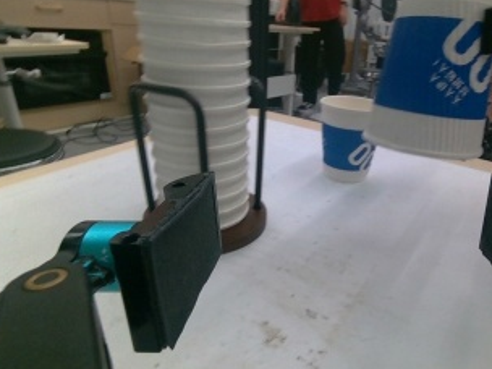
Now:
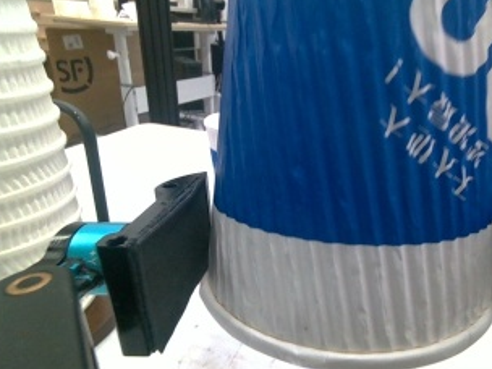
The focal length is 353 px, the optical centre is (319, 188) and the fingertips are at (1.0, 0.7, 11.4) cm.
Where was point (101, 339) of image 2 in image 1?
[253, 239]
